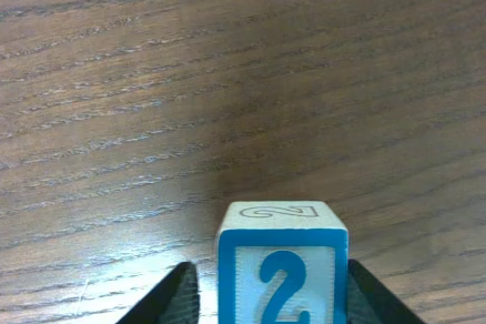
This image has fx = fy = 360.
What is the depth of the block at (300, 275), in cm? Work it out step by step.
Physical span ≈ 2.9 cm
Edges: (218, 275), (346, 275)
Span in pixels = 346 - 218 = 128 px
Distance from the camera = focal length * physical span / span in pixels = 360 * 2.9 / 128 = 8.2 cm
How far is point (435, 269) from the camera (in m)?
0.114
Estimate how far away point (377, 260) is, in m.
0.113
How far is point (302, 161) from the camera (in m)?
0.111
